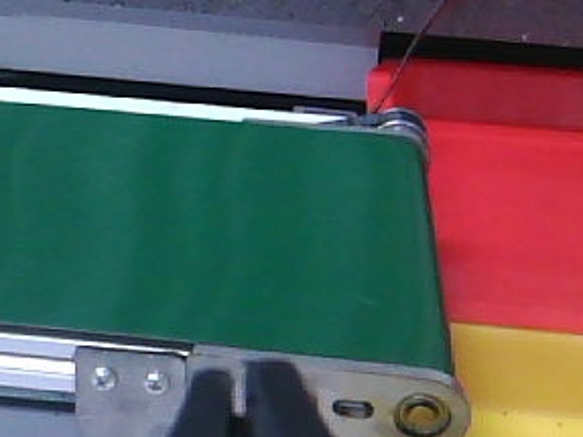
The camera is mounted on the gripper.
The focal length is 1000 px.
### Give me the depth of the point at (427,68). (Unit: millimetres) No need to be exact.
575 millimeters, roughly.

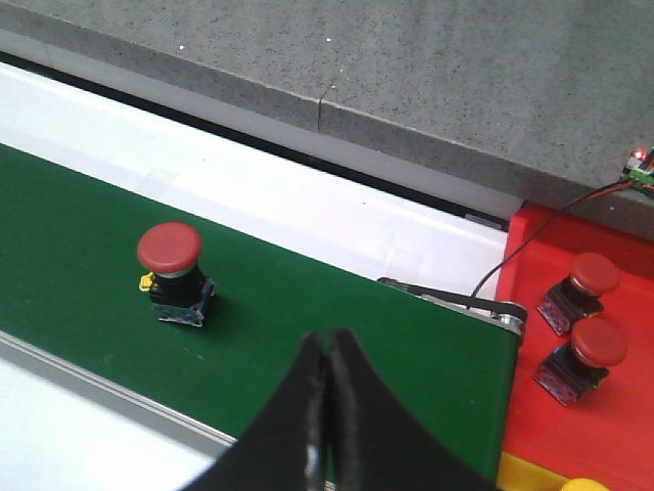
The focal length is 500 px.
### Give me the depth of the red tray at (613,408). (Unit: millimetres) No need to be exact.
408 millimeters, roughly.

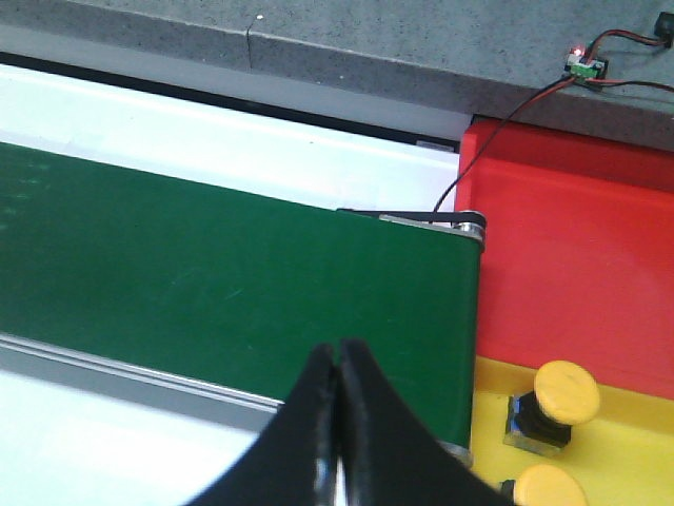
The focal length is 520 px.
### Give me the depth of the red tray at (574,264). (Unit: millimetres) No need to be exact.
454 millimeters, roughly.

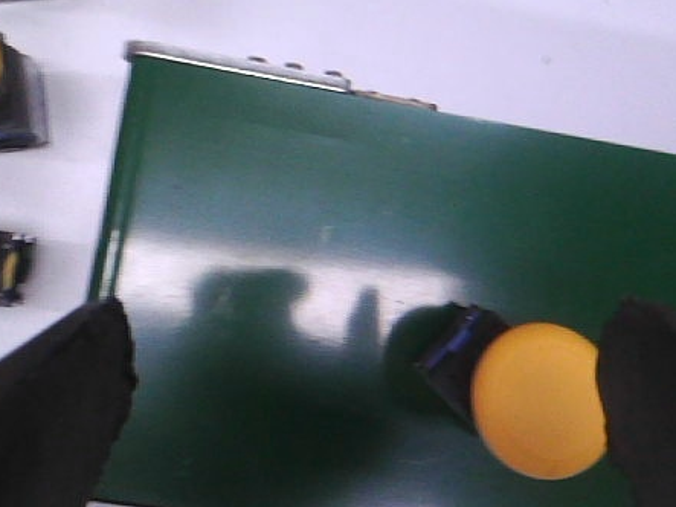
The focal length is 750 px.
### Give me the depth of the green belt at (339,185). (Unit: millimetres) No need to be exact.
263 millimeters, roughly.

